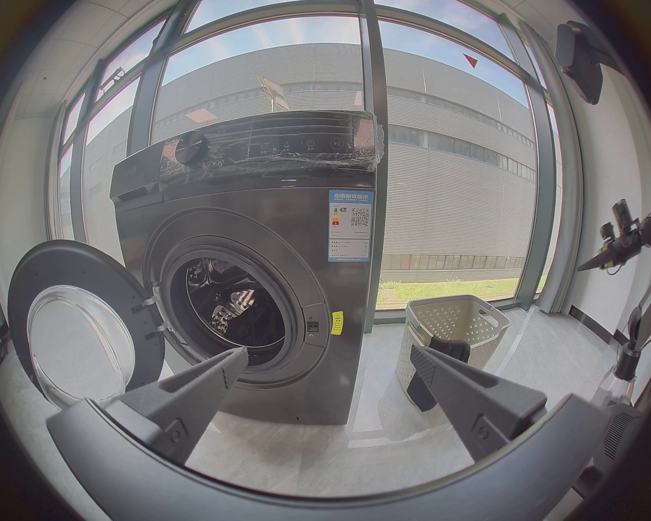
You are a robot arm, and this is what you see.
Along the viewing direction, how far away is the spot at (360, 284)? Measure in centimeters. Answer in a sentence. The spot at (360, 284) appears at a camera distance of 29.6 cm.
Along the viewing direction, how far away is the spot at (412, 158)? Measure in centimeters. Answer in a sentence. The spot at (412, 158) appears at a camera distance of 78.4 cm.
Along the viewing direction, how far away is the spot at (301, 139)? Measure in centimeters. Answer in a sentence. The spot at (301, 139) appears at a camera distance of 22.2 cm.
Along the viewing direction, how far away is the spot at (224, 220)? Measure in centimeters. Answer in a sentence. The spot at (224, 220) appears at a camera distance of 26.7 cm.
